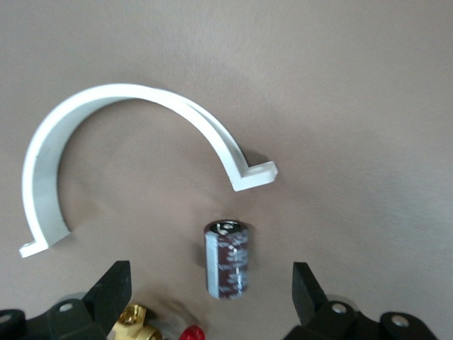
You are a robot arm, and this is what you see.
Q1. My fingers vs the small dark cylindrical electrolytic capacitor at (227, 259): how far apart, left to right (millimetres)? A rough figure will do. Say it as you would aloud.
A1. Ten millimetres right.

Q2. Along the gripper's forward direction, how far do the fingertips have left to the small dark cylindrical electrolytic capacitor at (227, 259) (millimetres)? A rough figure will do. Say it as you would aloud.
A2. Fifteen millimetres.

